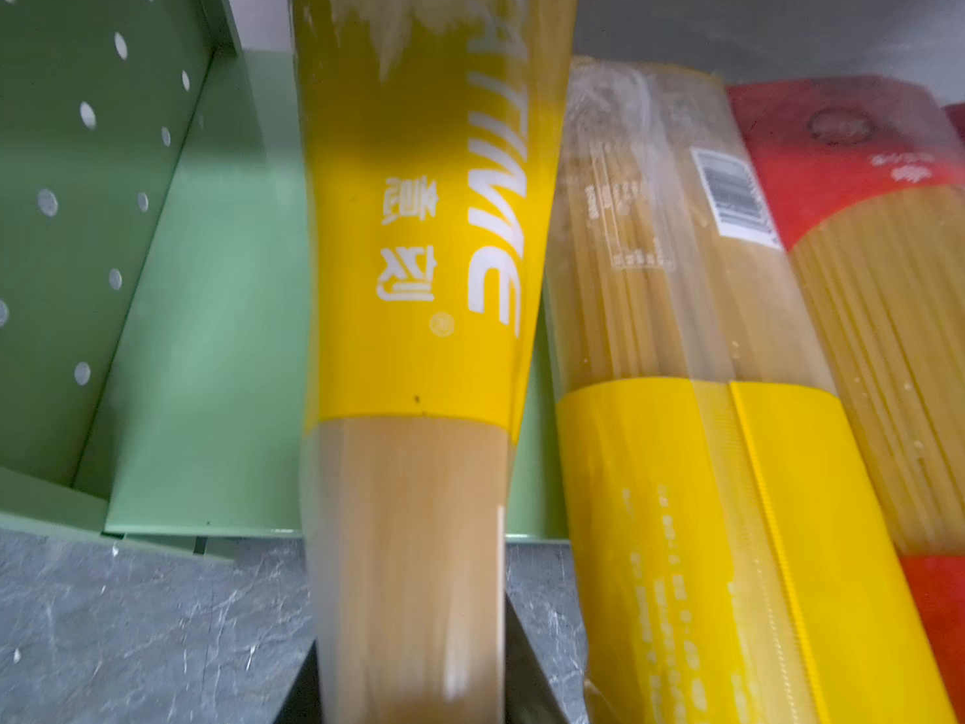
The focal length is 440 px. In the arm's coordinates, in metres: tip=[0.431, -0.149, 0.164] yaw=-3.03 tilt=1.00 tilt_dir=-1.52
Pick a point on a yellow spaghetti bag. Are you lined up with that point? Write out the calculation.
Yellow spaghetti bag: at (421, 267)
Spot straight below the gripper: (421, 620)
Offset right in the picture ≈ -0.005 m
Offset up in the picture ≈ 0.045 m
Picture right, in the arm's axes = (cos(yaw), sin(yaw)) = (cos(-3.03), sin(-3.03)) = (-0.994, -0.111)
Picture up, in the arm's axes = (-sin(yaw), cos(yaw)) = (0.111, -0.994)
Move = offset right × picture right + offset up × picture up = -0.005 × (-0.994, -0.111) + 0.045 × (0.111, -0.994) = (0.010, -0.044) m
New position = tip + move = (0.431, -0.149) + (0.010, -0.044) = (0.441, -0.193) m
Distance to move = √(0.010² + (-0.044)²) = 0.045 m
Lined up (within 0.02 m)? 0.045 ≥ 0.02, so no
